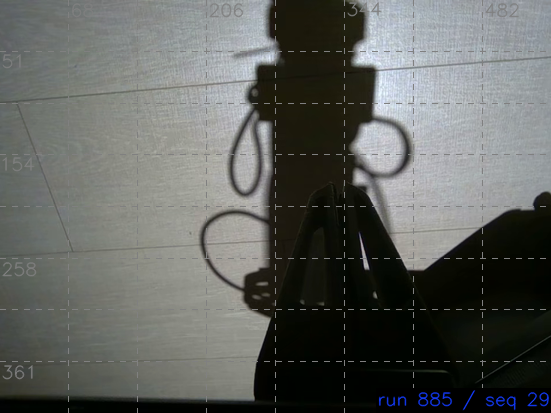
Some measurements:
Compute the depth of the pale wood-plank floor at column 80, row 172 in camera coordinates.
18.9 in
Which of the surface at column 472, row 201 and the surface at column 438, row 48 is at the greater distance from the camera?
The surface at column 472, row 201
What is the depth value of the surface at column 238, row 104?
16.8 in
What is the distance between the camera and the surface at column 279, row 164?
17.7 in
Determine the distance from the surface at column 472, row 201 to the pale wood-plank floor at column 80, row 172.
19.1 in
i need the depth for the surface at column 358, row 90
16.0 in
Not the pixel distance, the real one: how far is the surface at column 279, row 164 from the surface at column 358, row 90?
4.9 in
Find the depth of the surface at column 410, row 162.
16.9 in
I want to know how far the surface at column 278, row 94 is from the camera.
16.4 in
